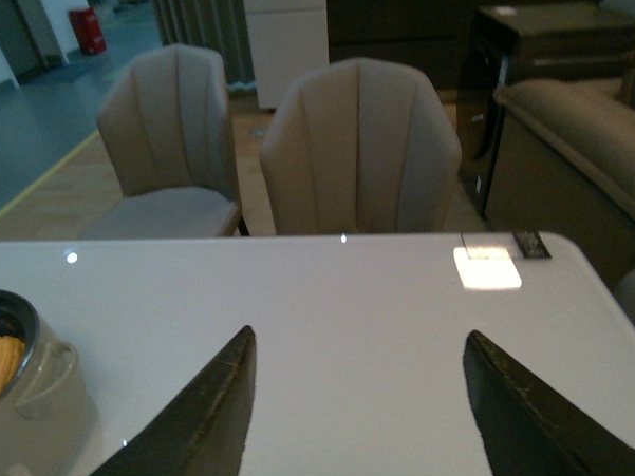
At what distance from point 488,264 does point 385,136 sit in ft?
1.373

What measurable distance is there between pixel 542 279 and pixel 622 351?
15.3cm

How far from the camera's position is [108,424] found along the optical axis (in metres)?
0.474

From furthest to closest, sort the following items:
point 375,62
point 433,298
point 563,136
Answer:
1. point 563,136
2. point 375,62
3. point 433,298

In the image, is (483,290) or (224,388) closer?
(224,388)

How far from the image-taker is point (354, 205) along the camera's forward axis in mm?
1050

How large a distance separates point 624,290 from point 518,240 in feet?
0.575

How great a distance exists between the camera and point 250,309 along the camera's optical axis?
0.639m

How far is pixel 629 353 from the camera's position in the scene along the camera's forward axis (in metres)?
0.536

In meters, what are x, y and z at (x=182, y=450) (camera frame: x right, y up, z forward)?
(-0.020, -0.032, 0.062)

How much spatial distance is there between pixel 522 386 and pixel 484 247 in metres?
0.709

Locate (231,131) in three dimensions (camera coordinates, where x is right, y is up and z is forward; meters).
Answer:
(-0.253, 0.315, 1.254)

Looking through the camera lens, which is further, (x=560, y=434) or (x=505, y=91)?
(x=505, y=91)

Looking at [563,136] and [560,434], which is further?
[563,136]

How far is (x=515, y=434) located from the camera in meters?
0.075

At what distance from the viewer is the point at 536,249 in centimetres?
71.2

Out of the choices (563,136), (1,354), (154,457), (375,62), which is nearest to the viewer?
(154,457)

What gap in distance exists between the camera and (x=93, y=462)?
43.6 cm

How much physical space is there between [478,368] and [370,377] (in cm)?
46.1

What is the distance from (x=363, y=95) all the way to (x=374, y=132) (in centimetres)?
8.7

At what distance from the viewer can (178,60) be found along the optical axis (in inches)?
47.96

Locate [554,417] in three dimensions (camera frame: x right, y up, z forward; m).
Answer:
(0.040, -0.030, 0.069)

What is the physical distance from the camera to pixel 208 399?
73 millimetres
